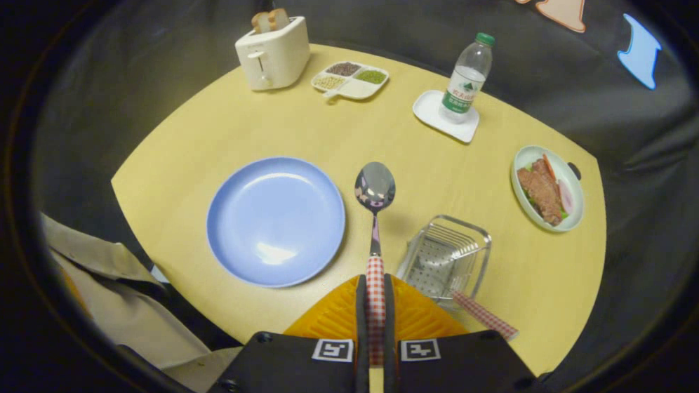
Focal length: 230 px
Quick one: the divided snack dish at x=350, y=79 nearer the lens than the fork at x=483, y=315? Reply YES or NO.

NO

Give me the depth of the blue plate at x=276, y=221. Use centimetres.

Around 32.3 cm.

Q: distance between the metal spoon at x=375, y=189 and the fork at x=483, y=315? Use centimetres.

Straight line: 16.6 cm.

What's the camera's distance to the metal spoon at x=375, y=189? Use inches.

It's roughly 7.9 in from the lens.

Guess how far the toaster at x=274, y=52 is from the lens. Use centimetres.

Looks like 36.8 cm.

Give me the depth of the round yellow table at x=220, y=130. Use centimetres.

I'd estimate 42.3 cm.

